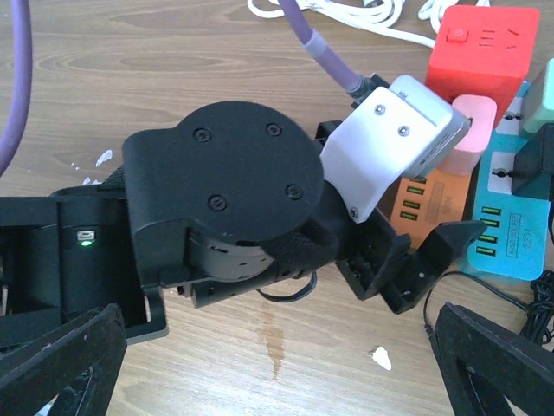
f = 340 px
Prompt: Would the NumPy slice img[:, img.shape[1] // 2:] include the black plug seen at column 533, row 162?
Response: yes

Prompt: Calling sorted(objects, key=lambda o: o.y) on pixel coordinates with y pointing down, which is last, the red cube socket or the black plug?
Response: the black plug

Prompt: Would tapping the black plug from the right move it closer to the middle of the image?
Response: yes

